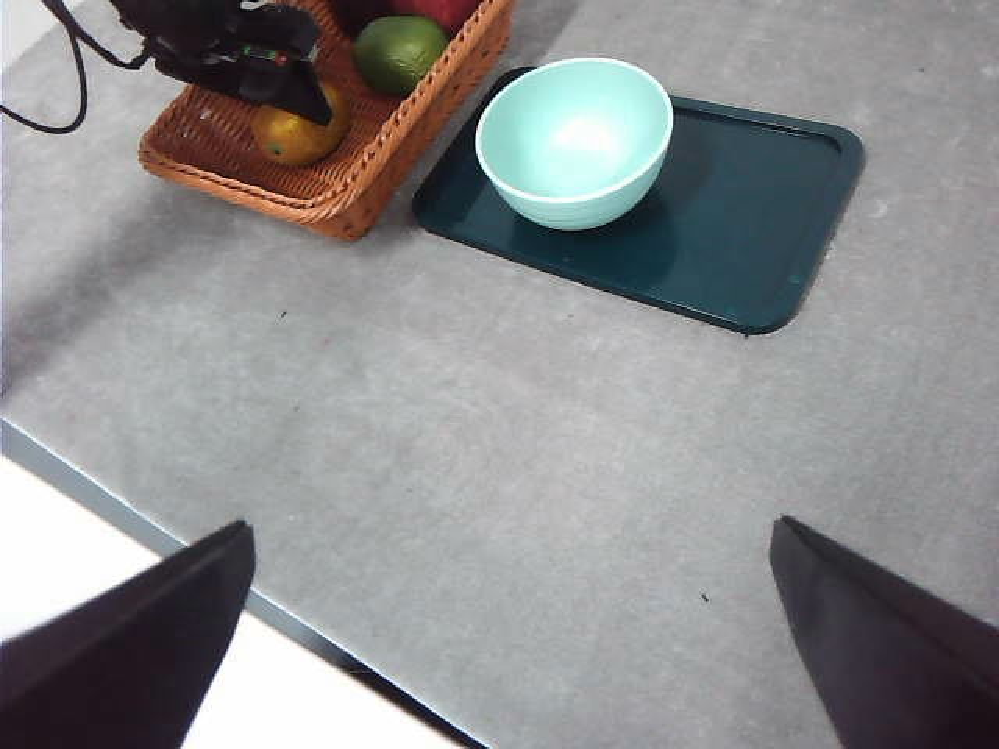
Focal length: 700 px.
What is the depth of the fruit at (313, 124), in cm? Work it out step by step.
Physical span ≈ 6.9 cm
Edges: (258, 146), (349, 111)
Apparent span = √((349 − 258)² + (146 − 111)²) = 97 px
Distance from the camera = focal length × physical span ÷ apparent span = 700 × 6.9 ÷ 97 = 49.8 cm
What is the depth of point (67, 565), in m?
0.420
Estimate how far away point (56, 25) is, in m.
0.727
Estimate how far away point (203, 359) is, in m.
0.472
